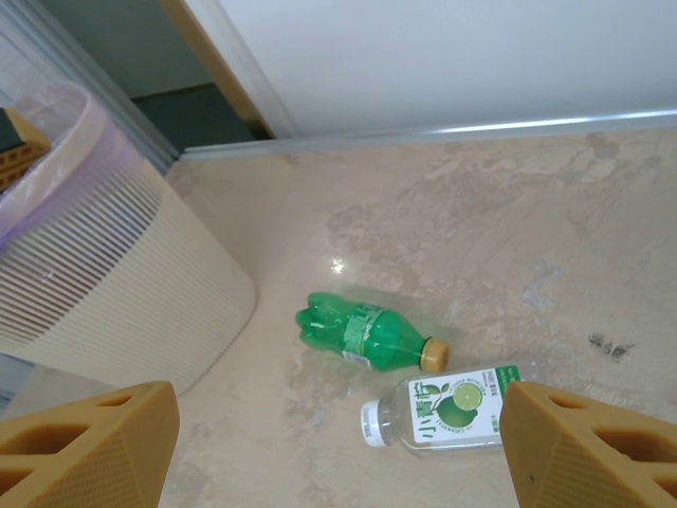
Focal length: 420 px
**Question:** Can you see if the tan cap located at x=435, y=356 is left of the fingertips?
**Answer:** No.

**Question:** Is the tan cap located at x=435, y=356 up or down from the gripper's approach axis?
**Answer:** Down.

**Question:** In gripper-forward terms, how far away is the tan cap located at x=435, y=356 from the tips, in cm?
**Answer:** Roughly 22.2 cm.

